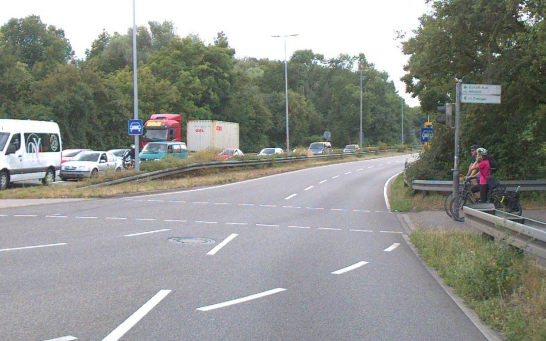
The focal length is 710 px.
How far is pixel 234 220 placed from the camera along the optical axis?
1658cm

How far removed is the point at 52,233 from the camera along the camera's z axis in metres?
13.4

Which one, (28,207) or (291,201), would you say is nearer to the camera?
(28,207)

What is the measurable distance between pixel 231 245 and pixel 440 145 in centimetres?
1636

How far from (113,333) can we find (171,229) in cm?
827

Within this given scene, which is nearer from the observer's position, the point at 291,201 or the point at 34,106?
the point at 291,201

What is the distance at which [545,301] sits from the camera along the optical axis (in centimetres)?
671

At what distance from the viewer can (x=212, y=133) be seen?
59705 millimetres

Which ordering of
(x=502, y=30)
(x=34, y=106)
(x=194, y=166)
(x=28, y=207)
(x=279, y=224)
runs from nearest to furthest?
(x=279, y=224)
(x=28, y=207)
(x=502, y=30)
(x=194, y=166)
(x=34, y=106)

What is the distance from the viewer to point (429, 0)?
80.1ft

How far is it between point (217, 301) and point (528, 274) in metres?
3.85

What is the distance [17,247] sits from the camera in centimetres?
1146

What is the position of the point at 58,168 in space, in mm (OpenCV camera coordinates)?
(-9323, -72, 31197)

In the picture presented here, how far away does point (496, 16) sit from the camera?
987 inches

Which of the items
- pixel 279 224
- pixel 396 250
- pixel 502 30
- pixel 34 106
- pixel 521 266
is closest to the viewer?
pixel 521 266

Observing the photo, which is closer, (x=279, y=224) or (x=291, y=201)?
(x=279, y=224)

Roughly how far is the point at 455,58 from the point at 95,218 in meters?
12.6

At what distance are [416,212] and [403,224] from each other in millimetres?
3530

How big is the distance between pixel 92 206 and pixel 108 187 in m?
6.57

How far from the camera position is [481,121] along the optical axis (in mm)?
23036

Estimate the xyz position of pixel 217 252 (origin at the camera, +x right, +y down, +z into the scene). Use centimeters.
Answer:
(-88, 124, 1135)

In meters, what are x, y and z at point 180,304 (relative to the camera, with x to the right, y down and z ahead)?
(-0.95, 1.31, 7.40)

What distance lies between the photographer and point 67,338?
5.97 metres
